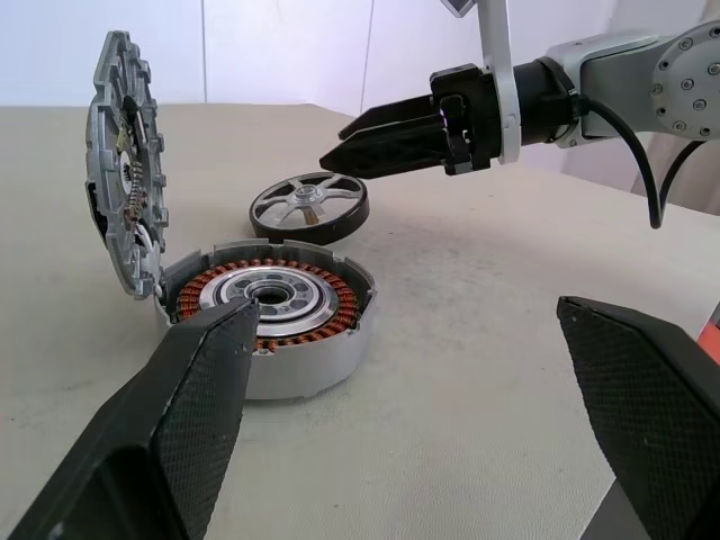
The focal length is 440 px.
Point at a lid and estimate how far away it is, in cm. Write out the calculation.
Position in the image: (128, 236)
Edges: (117, 31), (131, 294)
Span in the image = √((131 - 117)² + (294 - 31)²) = 263 px
Physical span ≈ 8.3 cm
Depth = focal length · physical span / span in the image = 440 · 8.3 / 263 = 13.9 cm
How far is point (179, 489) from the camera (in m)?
0.063
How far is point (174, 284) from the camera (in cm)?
20.6
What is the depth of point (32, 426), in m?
0.156
